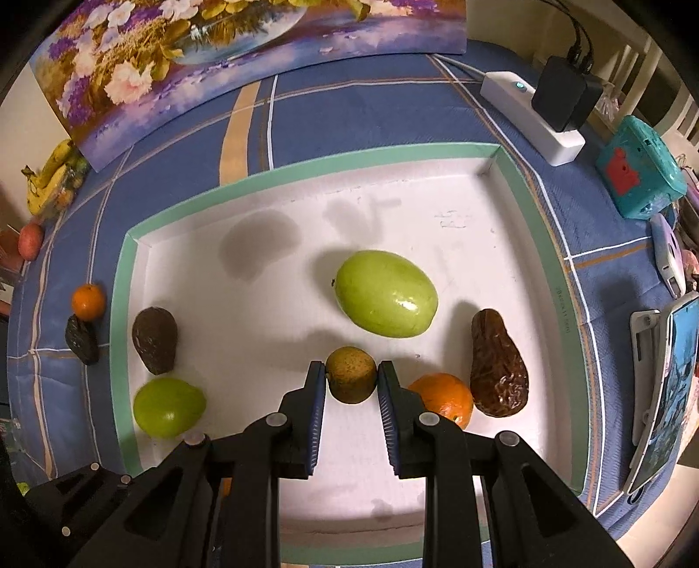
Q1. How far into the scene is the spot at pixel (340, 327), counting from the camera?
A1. 14.7 cm

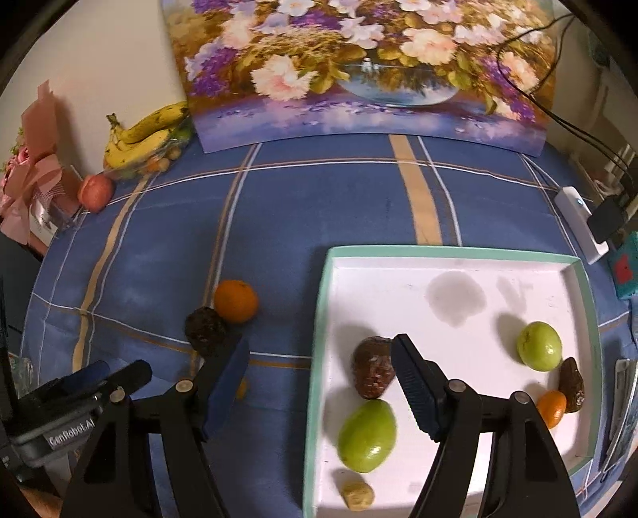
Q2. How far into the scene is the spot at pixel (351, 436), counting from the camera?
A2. 12.6 cm

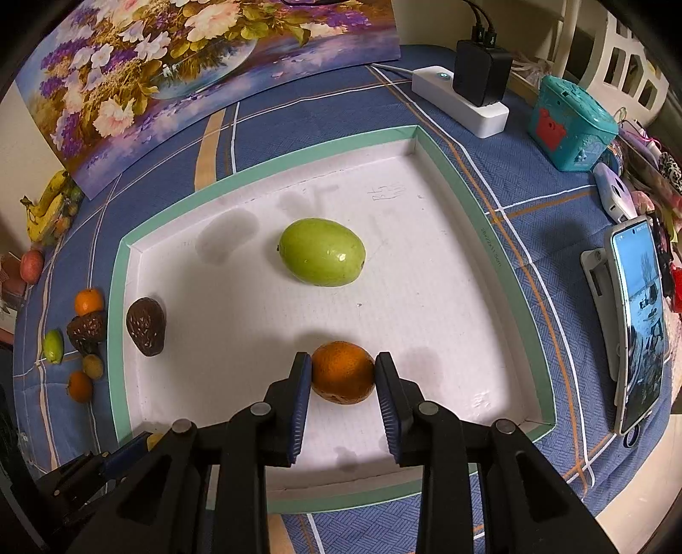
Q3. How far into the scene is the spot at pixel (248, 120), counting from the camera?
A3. 24.1 cm

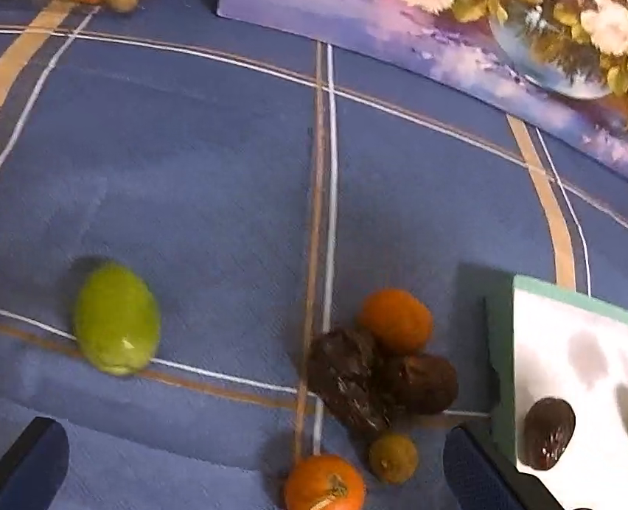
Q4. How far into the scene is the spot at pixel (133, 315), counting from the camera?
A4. 17.1 cm

